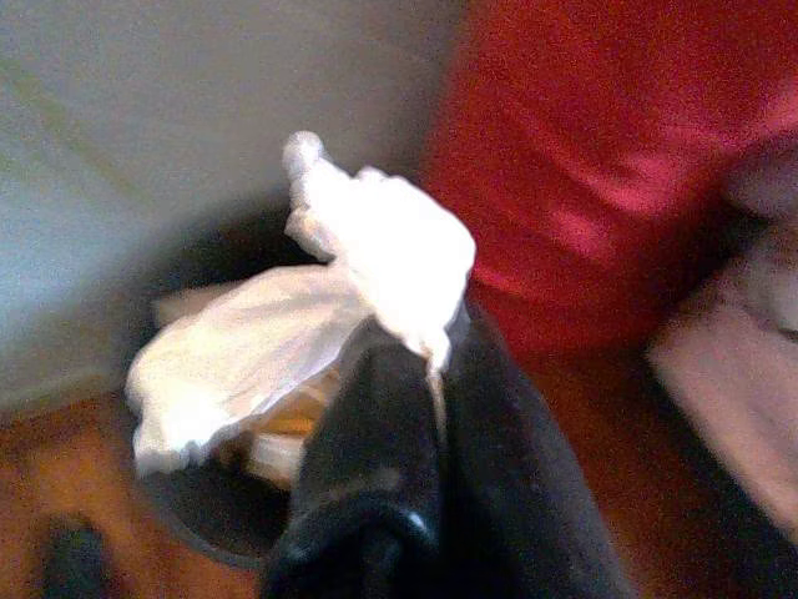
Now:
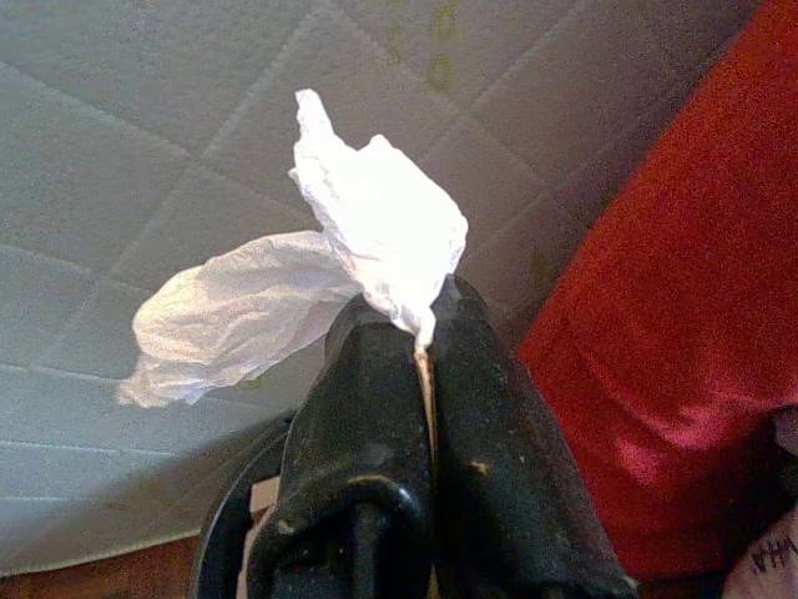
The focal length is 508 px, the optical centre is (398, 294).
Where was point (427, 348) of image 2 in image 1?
moved
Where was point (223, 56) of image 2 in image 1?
out of view
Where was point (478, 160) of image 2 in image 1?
out of view
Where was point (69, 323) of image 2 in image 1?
out of view
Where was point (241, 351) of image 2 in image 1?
moved
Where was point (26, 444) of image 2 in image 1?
out of view
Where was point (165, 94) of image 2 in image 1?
out of view
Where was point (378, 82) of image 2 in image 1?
out of view
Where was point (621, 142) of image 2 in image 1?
out of view
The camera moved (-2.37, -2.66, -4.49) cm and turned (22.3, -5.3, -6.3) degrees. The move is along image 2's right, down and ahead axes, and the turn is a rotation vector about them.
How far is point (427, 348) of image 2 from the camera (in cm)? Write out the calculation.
Same point in image 1: it moved, so can't triangulate
Estimated depth: about 6.7 cm
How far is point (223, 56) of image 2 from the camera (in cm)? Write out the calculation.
Same point in image 1: out of view, so can't triangulate
Estimated depth: about 22.4 cm
